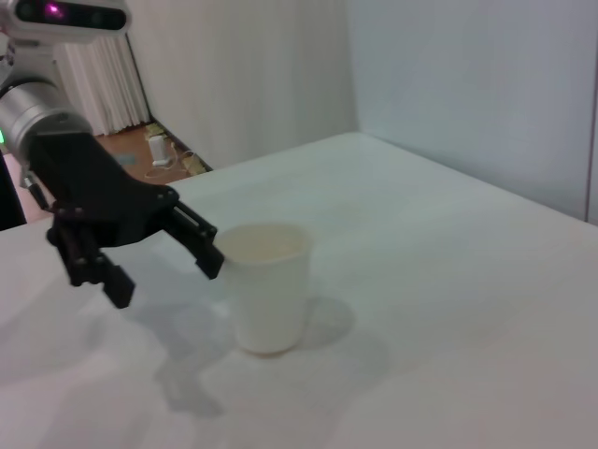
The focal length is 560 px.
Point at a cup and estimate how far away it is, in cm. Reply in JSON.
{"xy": [266, 264], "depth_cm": 36.9}
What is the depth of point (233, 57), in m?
1.520
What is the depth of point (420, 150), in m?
0.730
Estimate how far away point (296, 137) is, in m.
1.312
